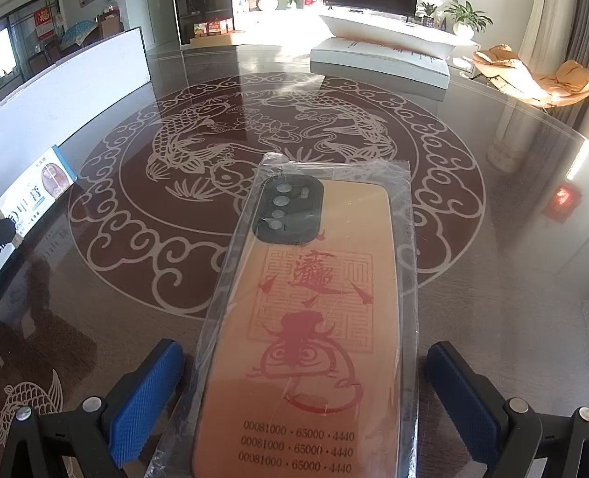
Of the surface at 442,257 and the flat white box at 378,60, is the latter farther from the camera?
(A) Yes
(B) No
(A)
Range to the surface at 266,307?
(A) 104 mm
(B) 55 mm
(A)
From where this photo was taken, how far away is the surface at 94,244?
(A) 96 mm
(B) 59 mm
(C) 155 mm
(C)
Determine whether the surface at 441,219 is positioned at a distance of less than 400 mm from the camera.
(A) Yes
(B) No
(A)
